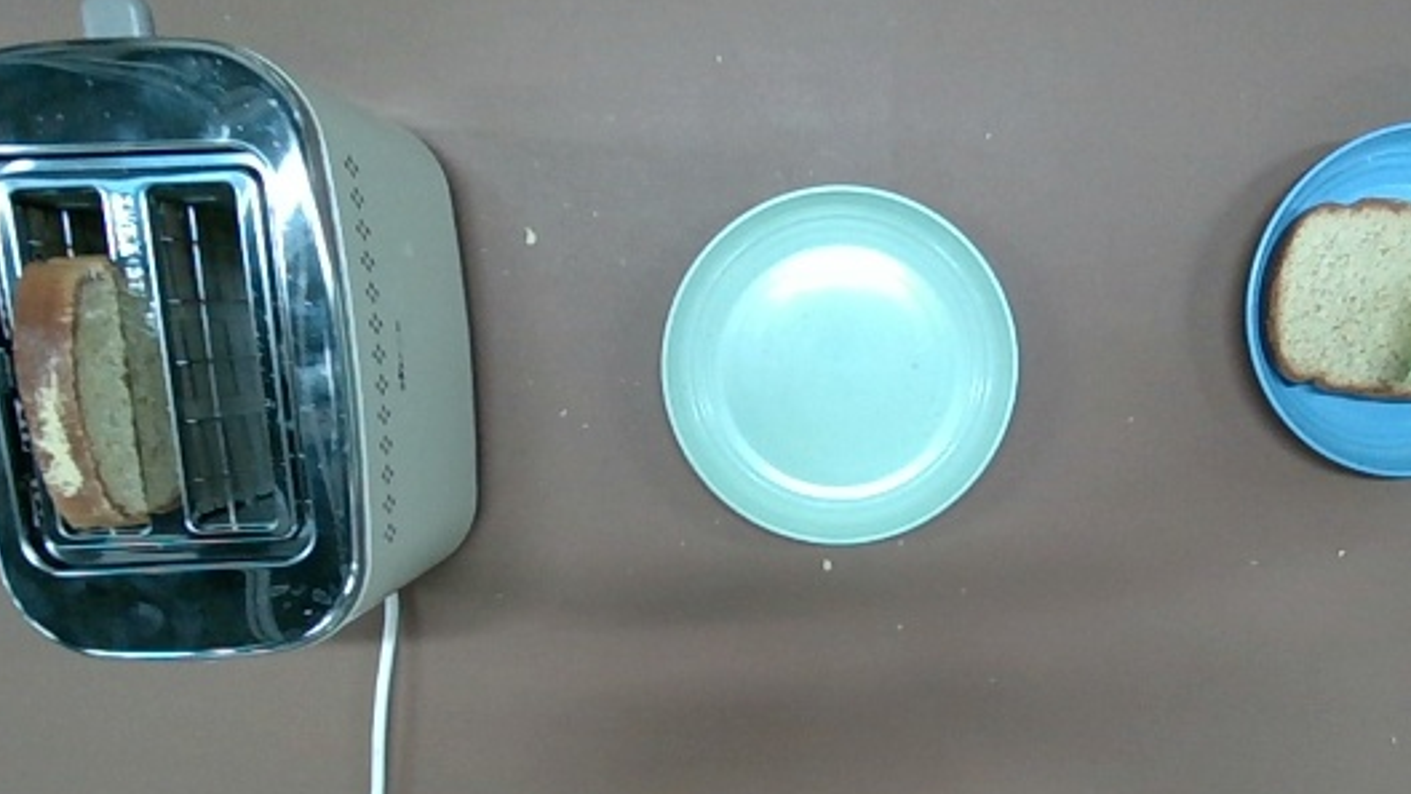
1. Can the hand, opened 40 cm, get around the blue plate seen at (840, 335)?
yes
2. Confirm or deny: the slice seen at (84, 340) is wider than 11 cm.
no
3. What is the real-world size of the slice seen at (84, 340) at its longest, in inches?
3.9
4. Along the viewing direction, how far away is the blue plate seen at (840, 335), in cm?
58.8
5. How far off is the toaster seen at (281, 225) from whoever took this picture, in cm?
40.2
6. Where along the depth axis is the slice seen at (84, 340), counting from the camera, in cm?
37.7
